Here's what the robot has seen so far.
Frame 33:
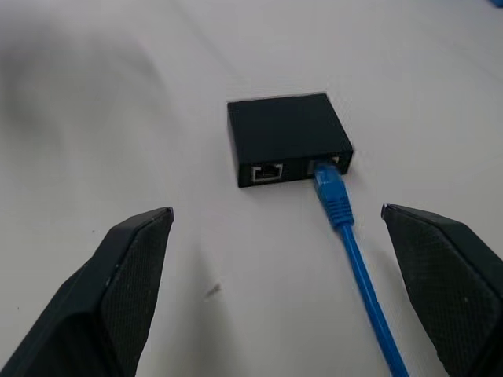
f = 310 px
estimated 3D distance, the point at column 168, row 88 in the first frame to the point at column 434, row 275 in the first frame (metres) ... 0.182
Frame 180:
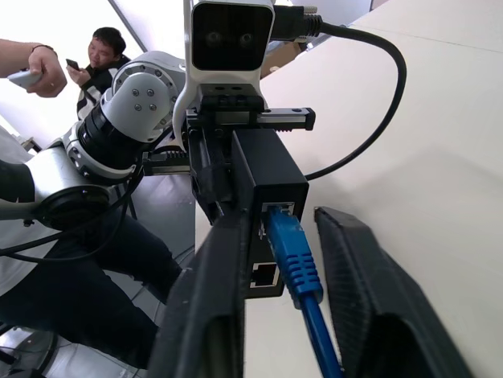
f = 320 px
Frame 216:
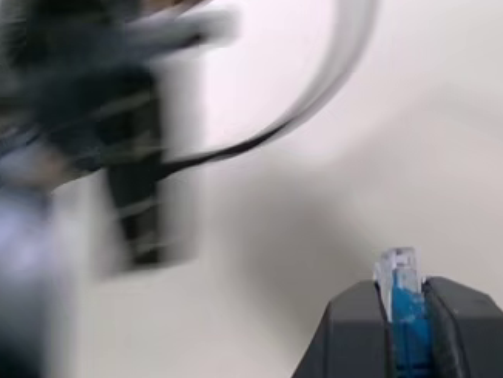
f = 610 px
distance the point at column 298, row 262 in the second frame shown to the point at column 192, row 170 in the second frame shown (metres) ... 0.077
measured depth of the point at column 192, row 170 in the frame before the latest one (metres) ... 0.147
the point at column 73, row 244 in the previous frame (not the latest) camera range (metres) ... 0.694
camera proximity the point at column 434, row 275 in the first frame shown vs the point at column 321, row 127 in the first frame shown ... point at column 434, row 275 in the first frame shown
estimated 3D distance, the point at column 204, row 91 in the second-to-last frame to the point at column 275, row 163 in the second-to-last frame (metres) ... 0.076
